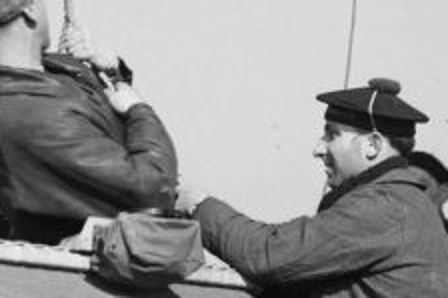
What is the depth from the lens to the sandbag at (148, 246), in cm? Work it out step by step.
Edge pixels: (91, 251), (204, 250)
Actual size across the view ≈ 25.9 cm
Apparent size = √((204 - 91)² + (251 - 250)²) = 113 px
Focal length ≈ 1460 px
Distance = focal length · actual size / apparent size = 1460 · 25.9 / 113 = 334.6 cm
